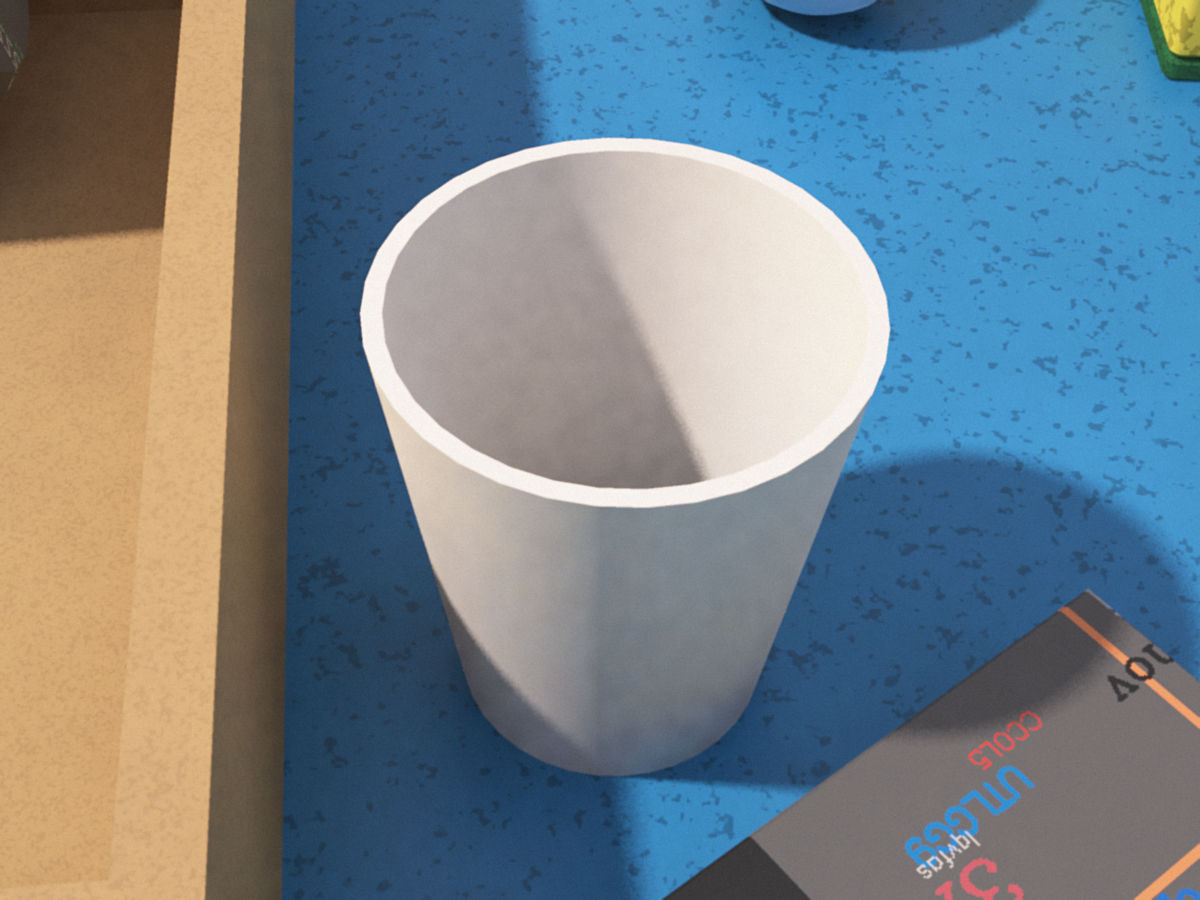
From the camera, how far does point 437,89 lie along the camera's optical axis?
0.434 meters

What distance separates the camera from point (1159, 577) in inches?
13.39

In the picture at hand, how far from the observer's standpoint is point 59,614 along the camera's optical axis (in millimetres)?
326

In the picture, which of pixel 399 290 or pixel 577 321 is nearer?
pixel 399 290

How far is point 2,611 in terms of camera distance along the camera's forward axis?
12.85 inches

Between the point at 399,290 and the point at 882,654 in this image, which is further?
the point at 882,654

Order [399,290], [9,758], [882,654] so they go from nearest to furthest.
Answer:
[399,290]
[9,758]
[882,654]

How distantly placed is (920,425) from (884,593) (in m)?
0.044

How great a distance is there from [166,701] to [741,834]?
4.40 inches

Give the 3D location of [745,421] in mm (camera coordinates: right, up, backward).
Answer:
(25, 5, -310)

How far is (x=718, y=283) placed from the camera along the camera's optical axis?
299mm

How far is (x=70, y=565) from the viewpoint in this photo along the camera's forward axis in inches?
13.13

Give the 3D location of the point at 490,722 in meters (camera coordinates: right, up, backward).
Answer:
(-0.019, -0.047, -0.316)

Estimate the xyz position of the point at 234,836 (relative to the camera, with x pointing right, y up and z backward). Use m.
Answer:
(-0.048, -0.051, -0.241)

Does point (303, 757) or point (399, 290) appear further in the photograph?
point (303, 757)

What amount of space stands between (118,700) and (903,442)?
0.514 ft

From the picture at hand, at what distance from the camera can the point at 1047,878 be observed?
272 millimetres

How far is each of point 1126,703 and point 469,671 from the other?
0.352 ft

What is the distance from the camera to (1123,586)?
33.9cm

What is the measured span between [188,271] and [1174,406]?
0.201 meters

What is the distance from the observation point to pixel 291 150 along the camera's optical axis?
0.413 metres

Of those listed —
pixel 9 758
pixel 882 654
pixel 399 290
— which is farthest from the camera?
pixel 882 654

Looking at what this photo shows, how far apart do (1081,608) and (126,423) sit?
0.183 metres
